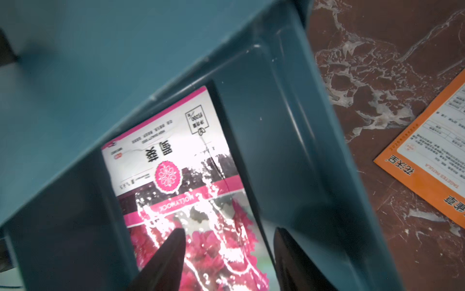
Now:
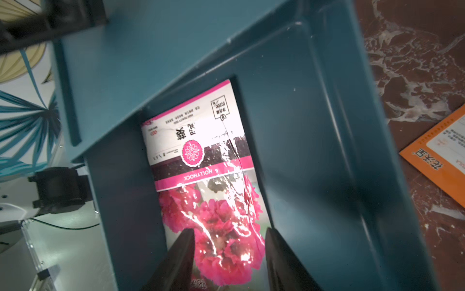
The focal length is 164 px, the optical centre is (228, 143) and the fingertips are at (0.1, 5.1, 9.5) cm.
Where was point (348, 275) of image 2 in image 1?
out of view
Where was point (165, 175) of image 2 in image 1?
[136, 207]
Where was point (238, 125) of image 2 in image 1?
[220, 140]
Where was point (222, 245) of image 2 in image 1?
[213, 286]
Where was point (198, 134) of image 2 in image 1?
[173, 154]
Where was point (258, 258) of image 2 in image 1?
out of view
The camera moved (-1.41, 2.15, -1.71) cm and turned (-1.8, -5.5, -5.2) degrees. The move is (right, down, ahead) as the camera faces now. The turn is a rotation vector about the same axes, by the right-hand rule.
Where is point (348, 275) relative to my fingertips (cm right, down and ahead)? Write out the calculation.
Same point in image 1: out of view, so can't triangulate
Depth by eye: about 11.4 cm
Right of the camera: about 8.4 cm
Down from the camera: about 8.6 cm
From the fingertips = (right, down, depth) - fingertips = (8.4, 8.6, 11.4) - (0.1, 5.1, 9.5) = (8.3, 3.5, 1.9) cm
Would the fingertips close on that exact spot? no
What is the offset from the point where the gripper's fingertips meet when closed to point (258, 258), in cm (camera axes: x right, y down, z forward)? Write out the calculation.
Same point in image 1: out of view, so can't triangulate
Depth by eye: about 13.5 cm
Right of the camera: about 2.5 cm
Down from the camera: about 8.9 cm
From the fingertips = (right, down, depth) - fingertips = (2.5, 8.9, 13.5) - (0.1, 5.1, 9.5) = (2.4, 3.8, 4.0) cm
Would the fingertips close on that exact spot? no
